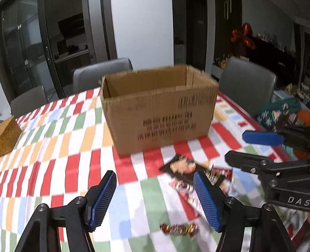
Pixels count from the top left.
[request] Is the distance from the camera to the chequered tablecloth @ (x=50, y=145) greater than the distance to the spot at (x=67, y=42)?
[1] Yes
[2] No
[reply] 2
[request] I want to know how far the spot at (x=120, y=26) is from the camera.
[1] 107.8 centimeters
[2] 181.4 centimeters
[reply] 1
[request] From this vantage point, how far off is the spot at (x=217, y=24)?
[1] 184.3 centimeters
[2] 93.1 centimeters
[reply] 1
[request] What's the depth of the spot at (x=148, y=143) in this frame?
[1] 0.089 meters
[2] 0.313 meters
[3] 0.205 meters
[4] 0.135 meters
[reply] 2
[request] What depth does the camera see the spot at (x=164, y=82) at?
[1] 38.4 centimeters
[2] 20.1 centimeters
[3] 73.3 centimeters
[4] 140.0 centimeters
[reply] 1
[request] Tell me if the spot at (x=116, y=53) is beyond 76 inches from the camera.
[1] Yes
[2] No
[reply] 2
